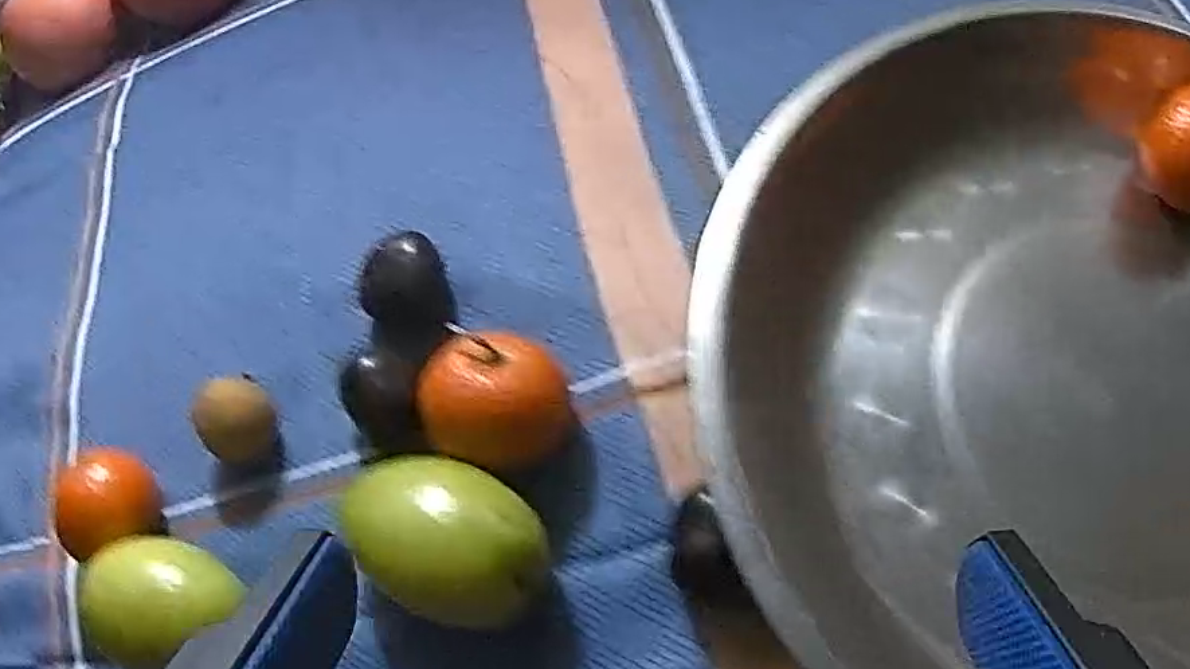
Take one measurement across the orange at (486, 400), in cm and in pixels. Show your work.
Physical size ≈ 3.8 cm
Endpoints: (417, 400), (570, 400)
Apparent size = 570 − 417 = 153 px
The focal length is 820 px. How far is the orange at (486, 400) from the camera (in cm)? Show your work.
Depth = focal length × physical size / apparent size = 820 × 3.8 / 153 = 20.4 cm
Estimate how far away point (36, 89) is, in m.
0.341
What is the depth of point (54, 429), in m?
0.236
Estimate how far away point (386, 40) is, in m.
0.300
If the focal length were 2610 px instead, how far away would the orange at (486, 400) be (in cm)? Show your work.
Depth = focal length × physical size / apparent size = 2610 × 3.8 / 153 = 64.8 cm
